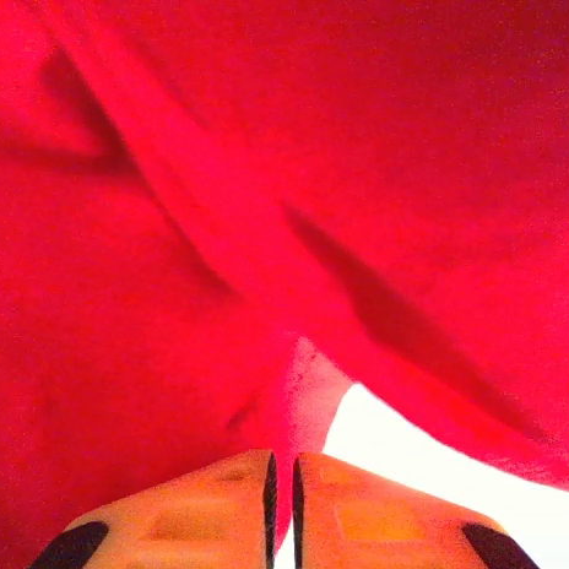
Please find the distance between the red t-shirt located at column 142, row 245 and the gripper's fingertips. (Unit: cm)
I estimate 5.2 centimetres.

